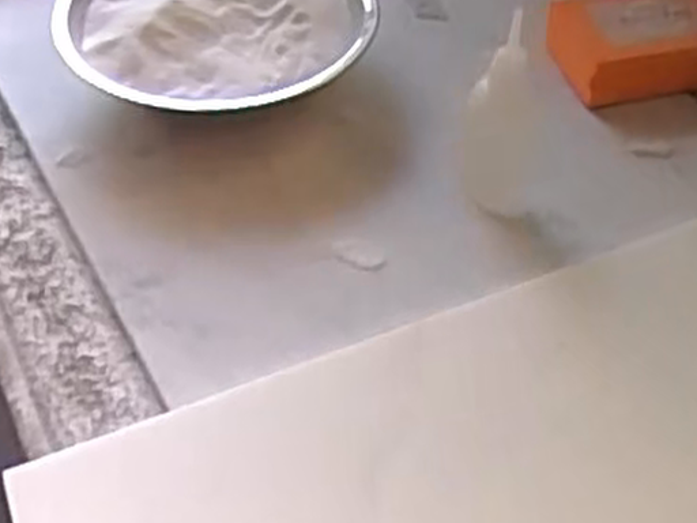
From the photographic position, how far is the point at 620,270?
422 mm

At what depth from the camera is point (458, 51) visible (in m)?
0.584

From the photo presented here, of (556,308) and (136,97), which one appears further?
(136,97)

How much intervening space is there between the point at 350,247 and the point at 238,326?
6.3 centimetres

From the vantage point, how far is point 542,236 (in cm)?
45.2

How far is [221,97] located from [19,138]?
0.348 feet

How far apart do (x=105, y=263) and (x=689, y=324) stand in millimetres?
246

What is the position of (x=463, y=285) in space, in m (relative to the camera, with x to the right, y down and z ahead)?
(0.048, 0.010, 0.425)

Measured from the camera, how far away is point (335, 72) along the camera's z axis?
473mm

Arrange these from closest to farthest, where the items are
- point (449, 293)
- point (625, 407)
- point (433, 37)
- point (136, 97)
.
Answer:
point (625, 407) → point (449, 293) → point (136, 97) → point (433, 37)

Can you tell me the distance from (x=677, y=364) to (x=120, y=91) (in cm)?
27.0

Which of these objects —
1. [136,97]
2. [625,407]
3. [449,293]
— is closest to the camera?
[625,407]

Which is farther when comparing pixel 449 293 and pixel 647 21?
pixel 647 21

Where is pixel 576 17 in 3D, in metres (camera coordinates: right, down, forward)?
(0.119, -0.128, 0.523)

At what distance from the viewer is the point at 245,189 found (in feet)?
1.691

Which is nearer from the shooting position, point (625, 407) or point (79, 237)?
point (625, 407)

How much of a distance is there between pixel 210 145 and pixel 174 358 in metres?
0.134

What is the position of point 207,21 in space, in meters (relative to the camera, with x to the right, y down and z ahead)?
(-0.068, -0.117, 0.506)

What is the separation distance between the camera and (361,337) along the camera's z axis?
0.412 metres

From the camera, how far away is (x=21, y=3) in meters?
0.574

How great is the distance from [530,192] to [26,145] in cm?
24.0

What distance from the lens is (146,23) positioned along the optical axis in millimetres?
489

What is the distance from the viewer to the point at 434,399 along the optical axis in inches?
15.11
